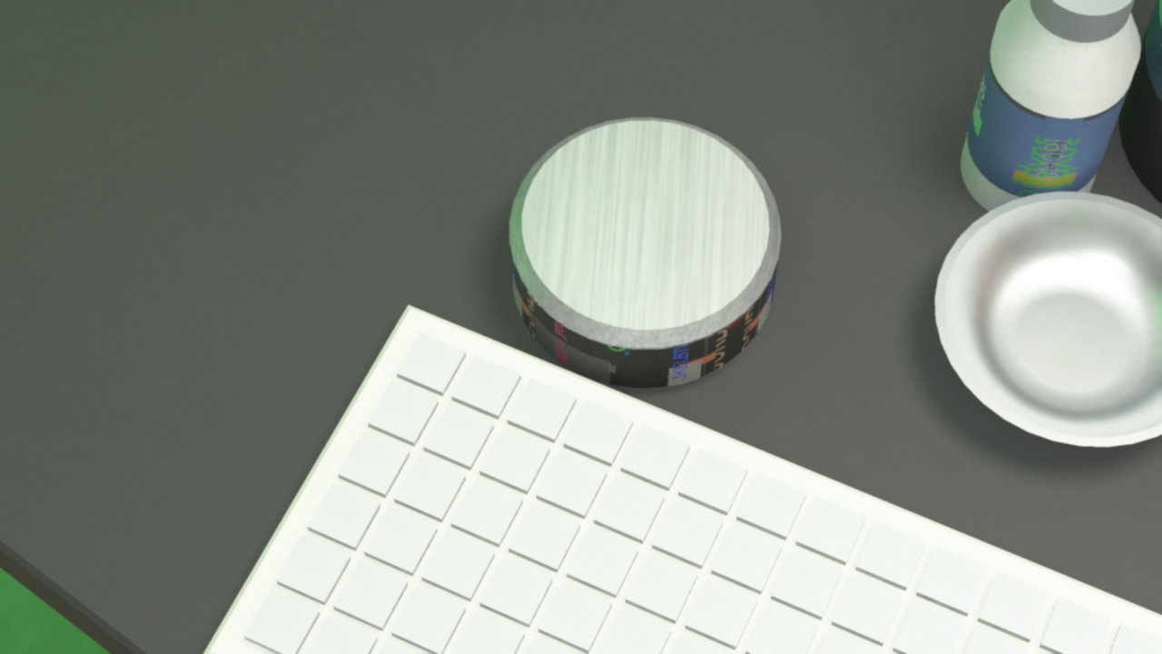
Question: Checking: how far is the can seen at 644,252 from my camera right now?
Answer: 26.0 inches.

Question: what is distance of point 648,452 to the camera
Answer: 25.4 inches.

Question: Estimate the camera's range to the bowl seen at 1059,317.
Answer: 26.9 inches.

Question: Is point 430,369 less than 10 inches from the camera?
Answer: Nope.

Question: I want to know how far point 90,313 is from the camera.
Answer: 27.2 inches.

